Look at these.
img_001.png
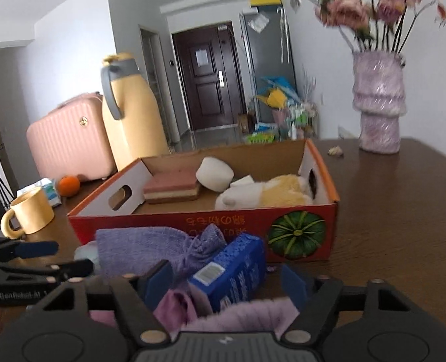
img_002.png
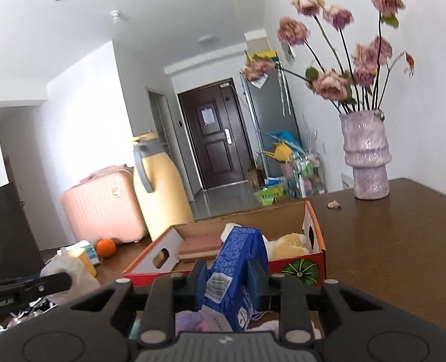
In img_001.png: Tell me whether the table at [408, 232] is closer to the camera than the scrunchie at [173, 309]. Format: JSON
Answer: {"result": false}
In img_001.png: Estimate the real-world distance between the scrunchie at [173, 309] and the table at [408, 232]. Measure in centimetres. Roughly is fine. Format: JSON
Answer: {"result_cm": 28}
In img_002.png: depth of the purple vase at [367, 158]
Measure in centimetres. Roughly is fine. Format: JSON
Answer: {"result_cm": 56}
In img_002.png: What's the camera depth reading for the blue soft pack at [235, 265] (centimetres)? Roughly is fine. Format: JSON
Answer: {"result_cm": 14}
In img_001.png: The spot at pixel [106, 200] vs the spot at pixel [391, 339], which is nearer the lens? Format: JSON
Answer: {"result": "spot at pixel [391, 339]"}
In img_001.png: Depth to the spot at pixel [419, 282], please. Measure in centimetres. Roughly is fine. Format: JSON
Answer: {"result_cm": 17}
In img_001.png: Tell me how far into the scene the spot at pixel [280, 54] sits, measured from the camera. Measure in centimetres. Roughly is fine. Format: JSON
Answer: {"result_cm": 270}
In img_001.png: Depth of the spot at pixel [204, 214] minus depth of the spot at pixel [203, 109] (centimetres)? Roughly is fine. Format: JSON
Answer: {"result_cm": -458}
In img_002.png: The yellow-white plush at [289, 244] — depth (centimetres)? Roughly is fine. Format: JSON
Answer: {"result_cm": 37}
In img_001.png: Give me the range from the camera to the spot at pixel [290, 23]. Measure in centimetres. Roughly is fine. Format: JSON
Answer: {"result_cm": 231}
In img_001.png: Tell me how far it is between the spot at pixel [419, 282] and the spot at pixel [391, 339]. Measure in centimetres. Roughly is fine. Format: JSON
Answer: {"result_cm": 20}
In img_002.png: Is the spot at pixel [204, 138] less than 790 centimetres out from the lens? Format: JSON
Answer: {"result": true}
